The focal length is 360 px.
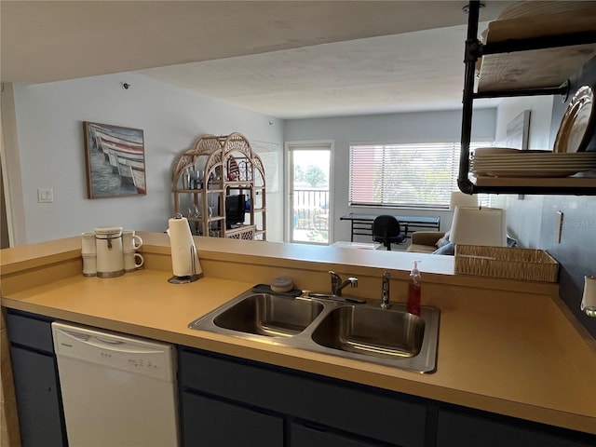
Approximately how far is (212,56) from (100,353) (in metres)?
1.82

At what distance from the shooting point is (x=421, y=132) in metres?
5.84

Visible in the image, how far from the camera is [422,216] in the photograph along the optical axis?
5875 millimetres

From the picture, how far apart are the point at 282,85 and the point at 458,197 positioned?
267cm

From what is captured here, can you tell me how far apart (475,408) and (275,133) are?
237 inches

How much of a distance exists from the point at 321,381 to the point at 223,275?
36.0 inches

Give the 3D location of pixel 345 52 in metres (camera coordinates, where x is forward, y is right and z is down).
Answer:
(3.00, 0.39, -1.43)

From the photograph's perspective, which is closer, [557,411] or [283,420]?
[557,411]

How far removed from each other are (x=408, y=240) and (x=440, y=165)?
1.33m

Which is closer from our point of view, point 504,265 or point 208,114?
point 504,265

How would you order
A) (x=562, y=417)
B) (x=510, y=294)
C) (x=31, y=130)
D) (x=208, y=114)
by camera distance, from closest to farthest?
(x=562, y=417) → (x=510, y=294) → (x=31, y=130) → (x=208, y=114)

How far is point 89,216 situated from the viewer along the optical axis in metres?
3.24

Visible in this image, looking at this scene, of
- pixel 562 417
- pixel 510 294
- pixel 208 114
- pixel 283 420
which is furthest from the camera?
pixel 208 114

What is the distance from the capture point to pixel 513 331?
4.00 ft

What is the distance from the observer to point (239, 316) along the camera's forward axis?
1500 mm

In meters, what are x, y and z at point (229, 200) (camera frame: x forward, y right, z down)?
(4.76, -0.91, -0.30)

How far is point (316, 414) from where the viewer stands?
1051 millimetres

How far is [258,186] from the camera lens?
18.2ft

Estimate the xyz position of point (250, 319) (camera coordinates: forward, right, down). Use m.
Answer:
(1.56, -0.21, 0.42)

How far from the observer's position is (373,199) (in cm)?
625

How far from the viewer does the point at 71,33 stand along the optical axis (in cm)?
182

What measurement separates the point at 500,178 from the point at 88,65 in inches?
101

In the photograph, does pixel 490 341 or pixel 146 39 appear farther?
pixel 146 39
